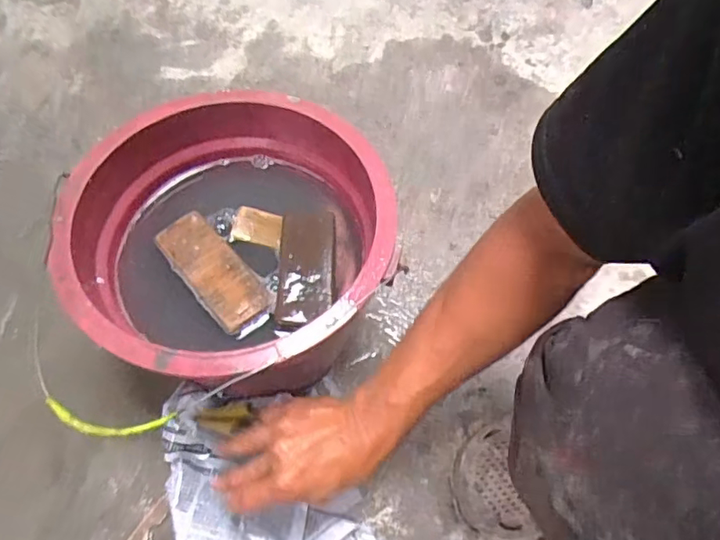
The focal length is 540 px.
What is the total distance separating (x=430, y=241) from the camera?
0.69m

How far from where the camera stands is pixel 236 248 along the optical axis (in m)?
0.52

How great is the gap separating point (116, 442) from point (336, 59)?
62.8 cm

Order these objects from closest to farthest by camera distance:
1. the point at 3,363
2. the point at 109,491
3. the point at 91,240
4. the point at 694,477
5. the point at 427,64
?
the point at 694,477 → the point at 91,240 → the point at 109,491 → the point at 3,363 → the point at 427,64

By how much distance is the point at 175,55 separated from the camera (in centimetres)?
88.1

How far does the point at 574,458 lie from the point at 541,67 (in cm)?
78.5

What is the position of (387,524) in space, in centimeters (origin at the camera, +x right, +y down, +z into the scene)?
(2.6, 24.9, 53.0)

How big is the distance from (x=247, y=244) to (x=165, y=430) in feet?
0.69

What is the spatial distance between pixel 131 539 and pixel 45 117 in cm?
60.7

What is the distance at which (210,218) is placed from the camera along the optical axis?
21.02 inches

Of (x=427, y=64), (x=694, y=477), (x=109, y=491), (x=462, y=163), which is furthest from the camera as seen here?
(x=427, y=64)

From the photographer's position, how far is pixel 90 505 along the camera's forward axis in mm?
553

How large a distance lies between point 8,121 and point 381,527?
750mm

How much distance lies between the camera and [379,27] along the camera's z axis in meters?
0.90

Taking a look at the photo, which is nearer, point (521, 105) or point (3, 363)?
point (3, 363)

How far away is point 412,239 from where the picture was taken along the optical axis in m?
0.70

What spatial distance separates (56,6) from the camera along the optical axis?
941 millimetres

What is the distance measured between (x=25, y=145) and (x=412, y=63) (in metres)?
0.58

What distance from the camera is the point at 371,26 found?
0.90m

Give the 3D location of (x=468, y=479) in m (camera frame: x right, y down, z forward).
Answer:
(0.102, 0.197, 0.511)

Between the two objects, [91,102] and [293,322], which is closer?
[293,322]

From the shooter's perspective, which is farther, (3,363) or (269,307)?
(3,363)

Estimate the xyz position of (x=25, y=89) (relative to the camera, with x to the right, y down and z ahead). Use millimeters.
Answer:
(-498, -269, 808)
